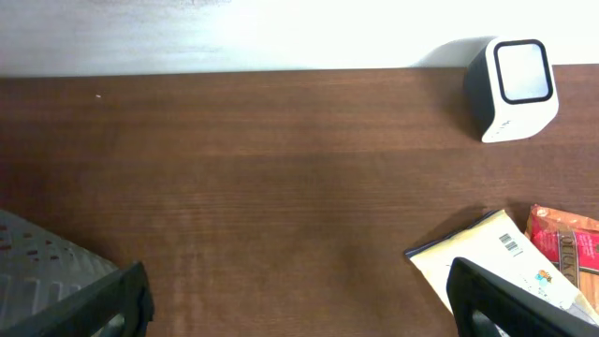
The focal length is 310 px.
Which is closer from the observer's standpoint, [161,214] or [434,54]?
[161,214]

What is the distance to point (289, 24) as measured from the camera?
411mm

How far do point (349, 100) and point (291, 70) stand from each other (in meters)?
0.106

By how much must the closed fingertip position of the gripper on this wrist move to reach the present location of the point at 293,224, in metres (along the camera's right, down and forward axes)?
(-0.009, 0.036, 0.294)

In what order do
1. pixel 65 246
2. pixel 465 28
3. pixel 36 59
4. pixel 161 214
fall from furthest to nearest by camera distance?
pixel 36 59
pixel 465 28
pixel 161 214
pixel 65 246

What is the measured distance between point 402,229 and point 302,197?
13.5 cm

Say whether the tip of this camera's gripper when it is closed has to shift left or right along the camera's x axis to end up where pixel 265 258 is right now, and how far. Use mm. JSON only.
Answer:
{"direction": "left", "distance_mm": 43}

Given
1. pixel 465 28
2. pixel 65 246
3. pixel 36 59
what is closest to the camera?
pixel 65 246

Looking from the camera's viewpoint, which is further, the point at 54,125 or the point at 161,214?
the point at 54,125

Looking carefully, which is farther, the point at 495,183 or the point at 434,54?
the point at 434,54

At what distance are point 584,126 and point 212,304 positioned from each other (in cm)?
57.9

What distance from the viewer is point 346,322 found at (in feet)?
1.130

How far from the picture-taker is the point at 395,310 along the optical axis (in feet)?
1.147

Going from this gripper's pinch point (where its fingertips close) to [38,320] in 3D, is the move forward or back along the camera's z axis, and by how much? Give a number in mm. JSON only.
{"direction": "back", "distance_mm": 32}

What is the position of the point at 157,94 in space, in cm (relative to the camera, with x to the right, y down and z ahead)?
(-22.2, -11.7, 46.7)

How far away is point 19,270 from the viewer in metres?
0.190

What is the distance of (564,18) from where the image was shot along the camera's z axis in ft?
1.356

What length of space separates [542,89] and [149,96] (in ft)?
1.814

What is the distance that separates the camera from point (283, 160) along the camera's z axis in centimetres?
42.5

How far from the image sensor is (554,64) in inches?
19.48

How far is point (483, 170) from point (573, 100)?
0.208 metres

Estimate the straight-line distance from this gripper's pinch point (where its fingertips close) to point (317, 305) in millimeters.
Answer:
285

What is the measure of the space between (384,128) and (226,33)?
261 millimetres

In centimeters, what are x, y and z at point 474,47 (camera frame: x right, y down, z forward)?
(26.2, -18.5, 45.6)

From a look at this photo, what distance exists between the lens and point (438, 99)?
1.531ft

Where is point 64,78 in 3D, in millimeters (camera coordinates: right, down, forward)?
(-378, -146, 479)

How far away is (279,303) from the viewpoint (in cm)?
35.2
